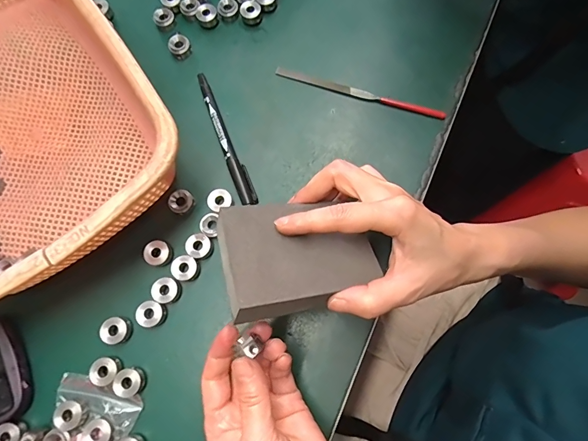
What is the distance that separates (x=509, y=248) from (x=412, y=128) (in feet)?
0.433

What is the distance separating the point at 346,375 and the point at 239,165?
188 millimetres

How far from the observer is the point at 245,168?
31.8 centimetres

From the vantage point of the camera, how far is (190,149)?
0.325 m

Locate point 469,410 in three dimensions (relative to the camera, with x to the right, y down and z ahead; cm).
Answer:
(11.9, 12.9, 24.2)

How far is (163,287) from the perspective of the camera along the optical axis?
290 millimetres

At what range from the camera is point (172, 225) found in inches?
12.26

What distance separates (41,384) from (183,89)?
0.265 meters

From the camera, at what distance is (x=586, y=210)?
0.296 m

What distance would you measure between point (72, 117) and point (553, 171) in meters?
0.677

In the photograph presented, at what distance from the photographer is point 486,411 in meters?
0.219

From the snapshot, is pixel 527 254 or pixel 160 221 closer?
pixel 527 254

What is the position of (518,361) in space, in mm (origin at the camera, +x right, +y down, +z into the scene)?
(138, 87, 218)

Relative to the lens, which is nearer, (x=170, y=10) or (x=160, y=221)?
(x=160, y=221)

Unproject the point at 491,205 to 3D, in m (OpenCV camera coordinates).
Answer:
(0.373, -0.029, 0.674)

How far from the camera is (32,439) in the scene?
0.265 meters

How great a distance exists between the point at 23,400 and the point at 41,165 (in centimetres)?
18.8

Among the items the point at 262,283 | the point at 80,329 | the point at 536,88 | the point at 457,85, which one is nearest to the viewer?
the point at 262,283

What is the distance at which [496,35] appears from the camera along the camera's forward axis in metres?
0.449

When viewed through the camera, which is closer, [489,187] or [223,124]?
[223,124]

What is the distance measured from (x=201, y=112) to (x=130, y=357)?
20.9 centimetres

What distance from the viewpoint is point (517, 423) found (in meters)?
0.189

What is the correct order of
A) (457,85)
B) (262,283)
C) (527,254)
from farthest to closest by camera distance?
(457,85), (527,254), (262,283)
